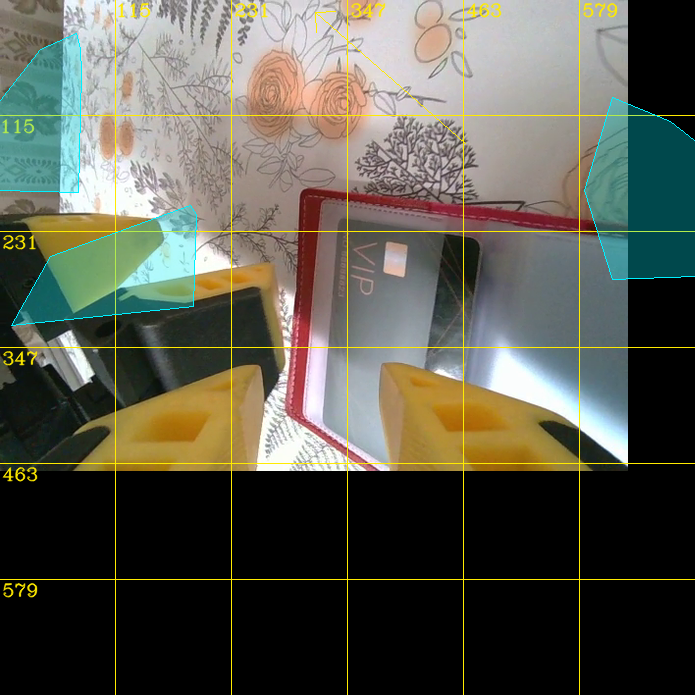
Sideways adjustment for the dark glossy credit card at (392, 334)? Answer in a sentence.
The side-to-side move that centers the gripper on the dark glossy credit card at (392, 334) is 1.0 in to the right.
